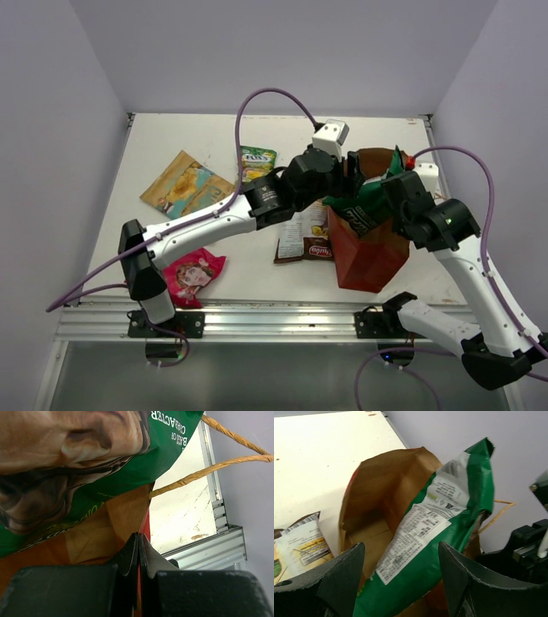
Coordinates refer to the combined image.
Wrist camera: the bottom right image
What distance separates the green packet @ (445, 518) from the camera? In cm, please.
21 cm.
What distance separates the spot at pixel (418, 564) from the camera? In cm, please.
20 cm.
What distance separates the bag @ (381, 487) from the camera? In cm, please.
37 cm.
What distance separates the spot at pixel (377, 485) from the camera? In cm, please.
36 cm.
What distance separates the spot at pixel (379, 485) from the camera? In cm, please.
36 cm.
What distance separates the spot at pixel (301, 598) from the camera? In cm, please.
6 cm.
